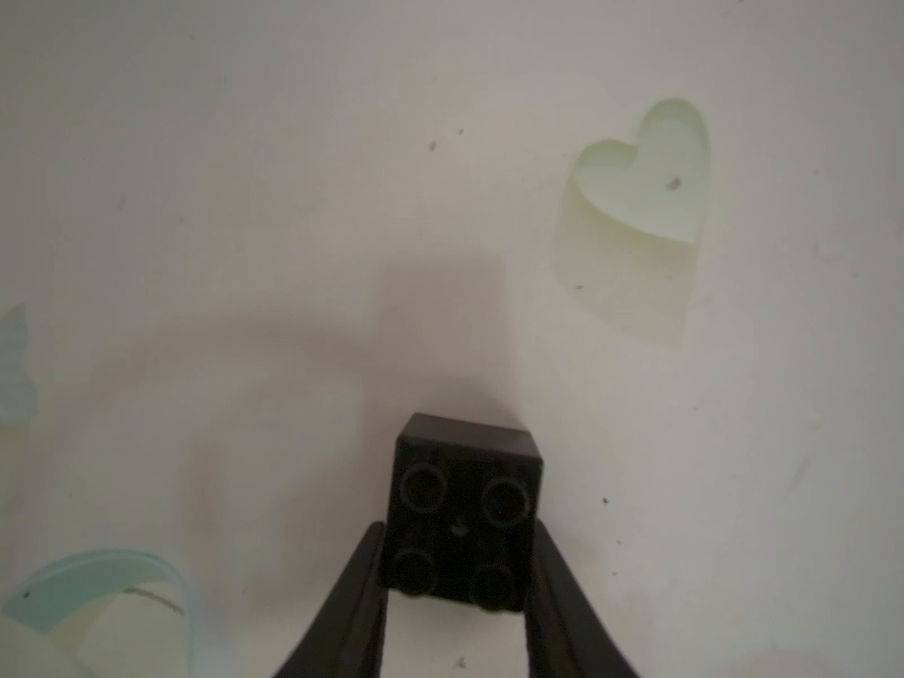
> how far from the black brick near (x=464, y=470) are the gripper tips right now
Distance is 0.9 inches.
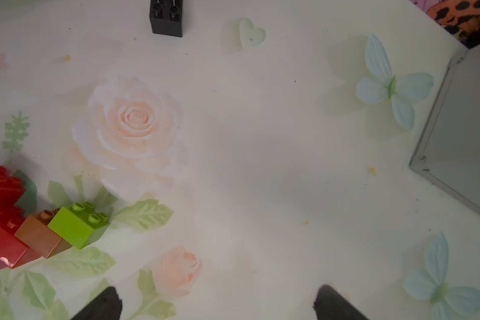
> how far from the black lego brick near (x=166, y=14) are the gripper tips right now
Distance is 9.3 inches.
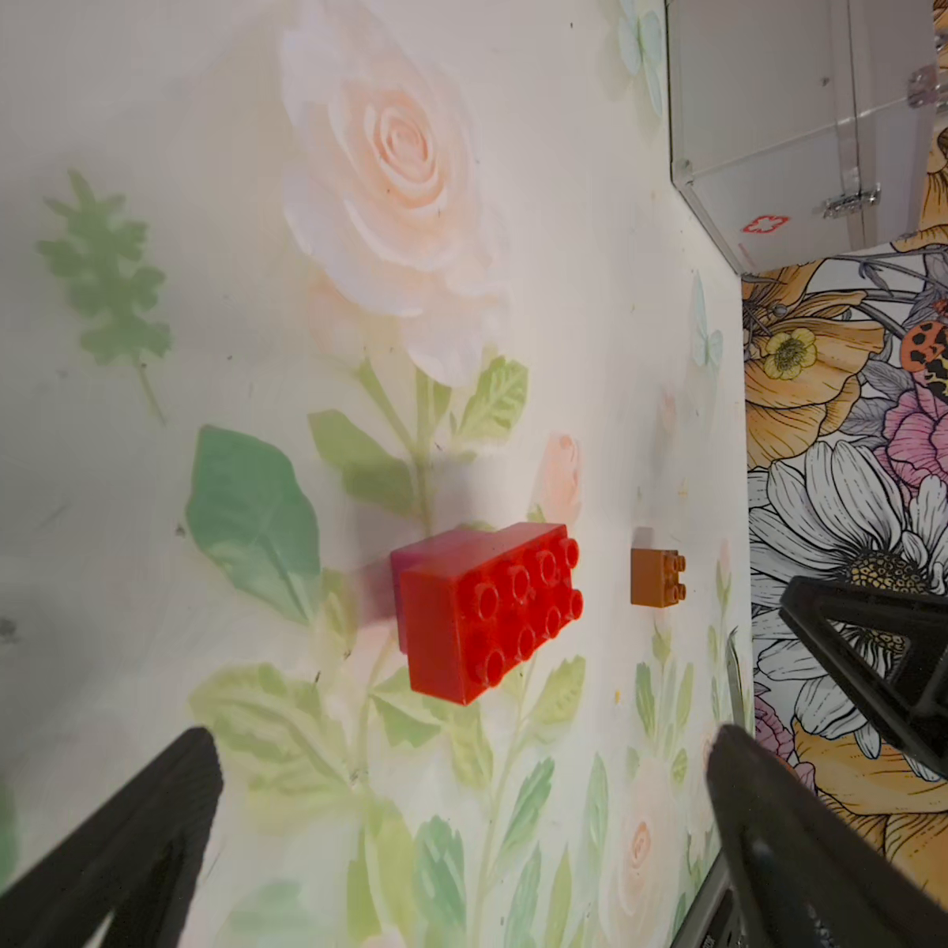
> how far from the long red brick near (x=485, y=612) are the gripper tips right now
Distance is 1.9 inches.
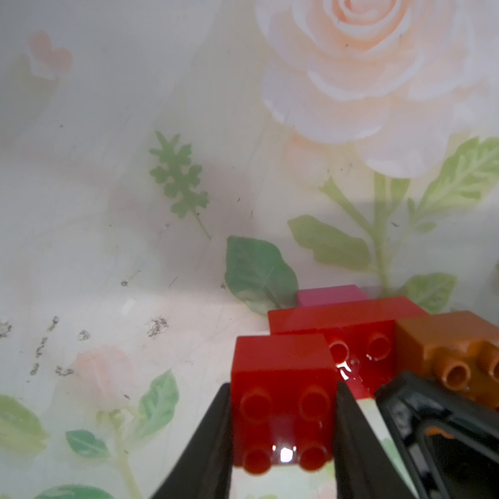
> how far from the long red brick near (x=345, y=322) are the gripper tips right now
Distance is 1.4 inches.
